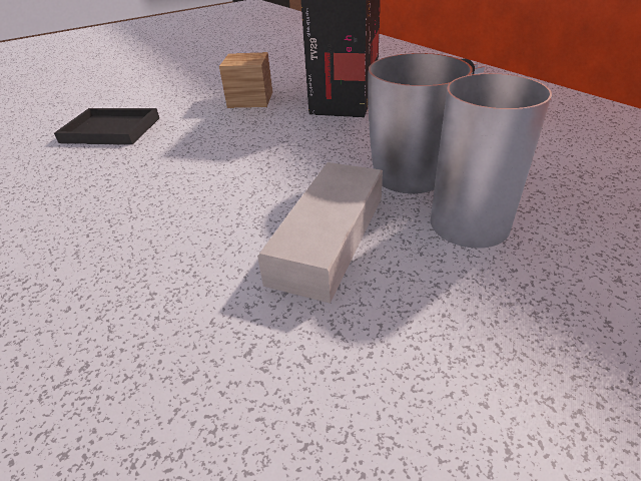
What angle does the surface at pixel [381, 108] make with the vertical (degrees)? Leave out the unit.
2

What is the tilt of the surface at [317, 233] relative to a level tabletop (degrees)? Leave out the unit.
0

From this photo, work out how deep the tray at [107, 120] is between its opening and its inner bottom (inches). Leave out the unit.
0.3

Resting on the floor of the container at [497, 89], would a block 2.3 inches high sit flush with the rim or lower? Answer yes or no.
yes

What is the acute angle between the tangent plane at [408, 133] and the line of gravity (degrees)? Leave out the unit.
3

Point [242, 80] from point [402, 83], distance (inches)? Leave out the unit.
8.6

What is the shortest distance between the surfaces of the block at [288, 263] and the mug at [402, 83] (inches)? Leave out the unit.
0.5

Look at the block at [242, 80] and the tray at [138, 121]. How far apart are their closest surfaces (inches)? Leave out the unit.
3.2

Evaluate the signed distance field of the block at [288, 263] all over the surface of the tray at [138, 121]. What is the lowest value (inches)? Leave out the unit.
9.3

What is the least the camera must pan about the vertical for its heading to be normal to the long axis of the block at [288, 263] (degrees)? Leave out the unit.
69

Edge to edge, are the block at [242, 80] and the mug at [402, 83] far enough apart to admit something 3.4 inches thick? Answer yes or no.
yes

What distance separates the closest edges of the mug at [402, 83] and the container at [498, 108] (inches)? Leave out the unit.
0.5

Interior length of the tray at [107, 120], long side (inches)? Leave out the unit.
3.1

